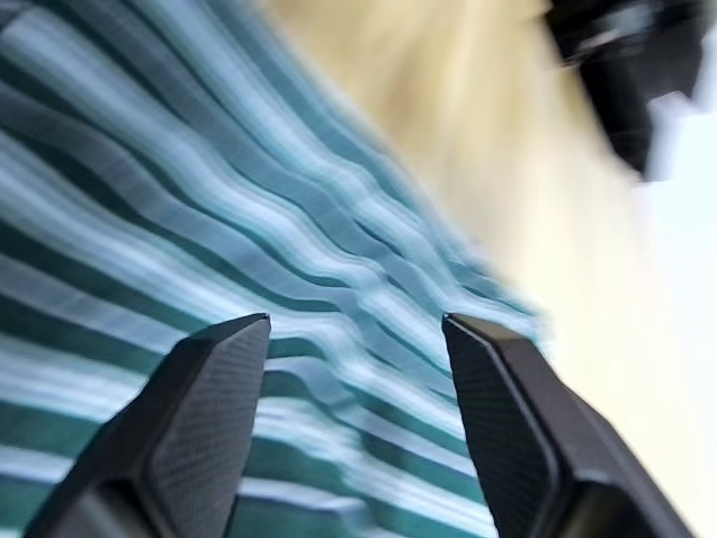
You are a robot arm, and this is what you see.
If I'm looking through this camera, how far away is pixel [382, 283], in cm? 17.0 cm
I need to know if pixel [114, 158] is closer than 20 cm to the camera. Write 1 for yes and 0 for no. 1
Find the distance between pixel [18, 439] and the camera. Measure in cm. 8.1 cm
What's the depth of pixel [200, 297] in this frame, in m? 0.117 m
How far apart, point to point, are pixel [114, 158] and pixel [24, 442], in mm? 87 mm
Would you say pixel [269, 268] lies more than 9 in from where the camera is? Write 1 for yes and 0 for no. 0
